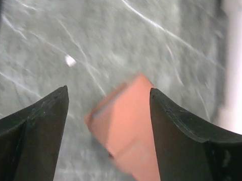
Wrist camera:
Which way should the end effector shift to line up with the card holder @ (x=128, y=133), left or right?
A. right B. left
A
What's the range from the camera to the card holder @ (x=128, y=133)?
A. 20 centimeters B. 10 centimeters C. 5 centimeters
A
